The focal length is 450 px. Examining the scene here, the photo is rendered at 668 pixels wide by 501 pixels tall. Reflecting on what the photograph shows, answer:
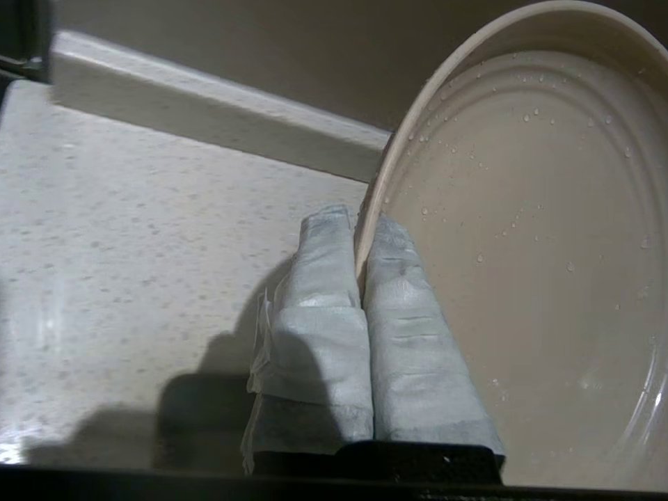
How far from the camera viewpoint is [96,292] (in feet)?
0.769

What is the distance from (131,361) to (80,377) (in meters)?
0.025

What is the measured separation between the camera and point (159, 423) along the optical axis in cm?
22.4

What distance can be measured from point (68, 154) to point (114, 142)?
28 mm

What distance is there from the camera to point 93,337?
0.225m

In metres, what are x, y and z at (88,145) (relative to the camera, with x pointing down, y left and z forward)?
(-0.064, 0.150, 0.266)

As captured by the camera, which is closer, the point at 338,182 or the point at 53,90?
the point at 53,90

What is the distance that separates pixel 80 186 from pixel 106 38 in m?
0.087

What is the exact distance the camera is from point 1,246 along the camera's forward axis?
220 mm

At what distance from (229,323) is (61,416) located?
0.319 feet

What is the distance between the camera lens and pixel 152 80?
0.860 ft

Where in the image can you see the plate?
(559, 243)

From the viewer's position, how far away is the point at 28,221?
0.231 metres

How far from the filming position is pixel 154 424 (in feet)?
0.732

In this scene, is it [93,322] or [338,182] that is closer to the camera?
[93,322]

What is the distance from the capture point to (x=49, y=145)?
25.4 centimetres

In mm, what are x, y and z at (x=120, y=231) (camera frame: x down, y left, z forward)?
(-11, 125, 255)

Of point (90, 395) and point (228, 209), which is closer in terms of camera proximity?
point (90, 395)
